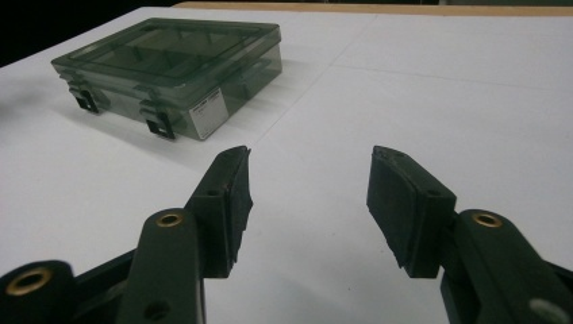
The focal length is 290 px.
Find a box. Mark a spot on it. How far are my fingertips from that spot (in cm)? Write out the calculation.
Where the fingertips would meet: pixel (309, 178), depth ≈ 11.2 cm
Box: pixel (185, 78), depth ≈ 21.0 cm
Ahead = object depth - fingertip depth = 21.0 - 11.2 = 9.8 cm
Right of the fingertips ≈ -8.0 cm
Down from the fingertips ≈ -6.6 cm
Straight-line distance = sqrt(ahead^2 + right^2 + down^2) = sqrt(9.8^2 + (-8.0)^2 + (-6.6)^2) = 14.3 cm
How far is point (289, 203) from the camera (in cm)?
17.9
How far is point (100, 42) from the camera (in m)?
0.319
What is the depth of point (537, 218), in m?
0.148
